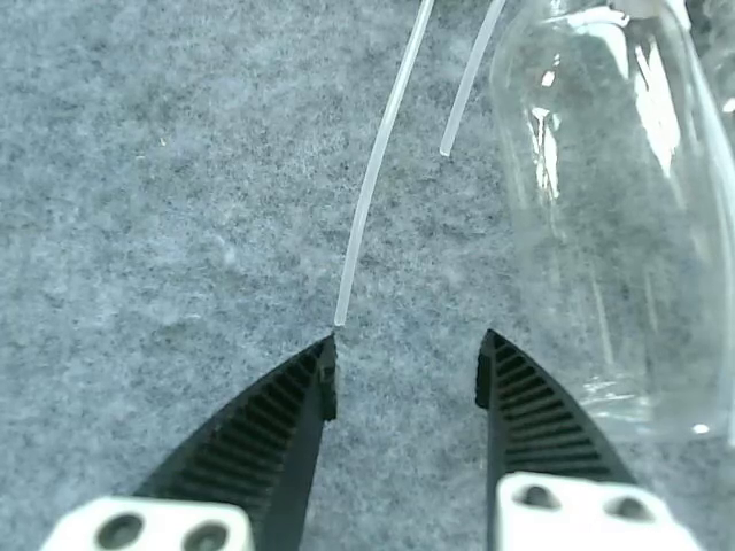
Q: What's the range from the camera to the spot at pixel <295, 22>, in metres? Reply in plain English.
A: From the viewpoint of this photo, the spot at pixel <295, 22> is 0.144 m away.
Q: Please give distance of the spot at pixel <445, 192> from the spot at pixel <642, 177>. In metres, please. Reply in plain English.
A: A string stretched from the spot at pixel <445, 192> to the spot at pixel <642, 177> would measure 0.050 m.
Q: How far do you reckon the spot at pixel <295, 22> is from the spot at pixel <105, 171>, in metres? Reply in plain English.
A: The vector from the spot at pixel <295, 22> to the spot at pixel <105, 171> has a length of 0.067 m.
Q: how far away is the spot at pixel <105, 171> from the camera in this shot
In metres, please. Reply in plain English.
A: The z-distance from the camera to the spot at pixel <105, 171> is 0.145 m.
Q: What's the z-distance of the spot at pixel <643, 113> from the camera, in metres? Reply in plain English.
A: The depth of the spot at pixel <643, 113> is 0.135 m.
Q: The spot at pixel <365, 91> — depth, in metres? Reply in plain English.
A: From where the picture was taken, the spot at pixel <365, 91> is about 0.141 m away.
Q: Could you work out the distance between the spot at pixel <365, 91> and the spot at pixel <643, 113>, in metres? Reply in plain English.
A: The actual distance between the spot at pixel <365, 91> and the spot at pixel <643, 113> is close to 0.073 m.
